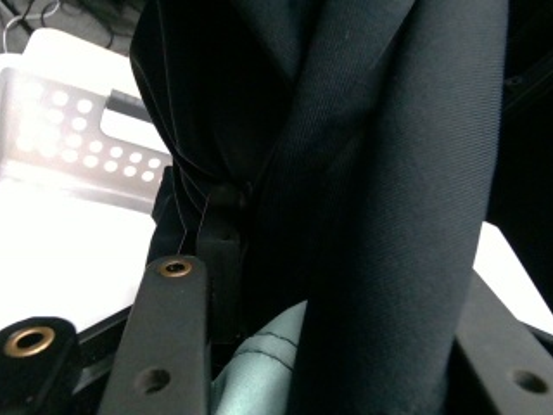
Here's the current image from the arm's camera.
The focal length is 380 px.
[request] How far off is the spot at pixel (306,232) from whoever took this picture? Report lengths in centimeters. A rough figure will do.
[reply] approx. 8 centimeters
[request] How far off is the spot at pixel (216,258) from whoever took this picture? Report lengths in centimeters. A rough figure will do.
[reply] approx. 8 centimeters
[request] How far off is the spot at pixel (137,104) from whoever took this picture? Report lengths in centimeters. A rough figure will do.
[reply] approx. 26 centimeters
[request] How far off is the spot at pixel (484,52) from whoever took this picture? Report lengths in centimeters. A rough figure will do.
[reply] approx. 6 centimeters
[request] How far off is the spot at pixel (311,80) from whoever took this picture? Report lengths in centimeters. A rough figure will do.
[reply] approx. 7 centimeters
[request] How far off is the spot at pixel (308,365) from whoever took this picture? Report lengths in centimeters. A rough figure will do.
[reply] approx. 6 centimeters
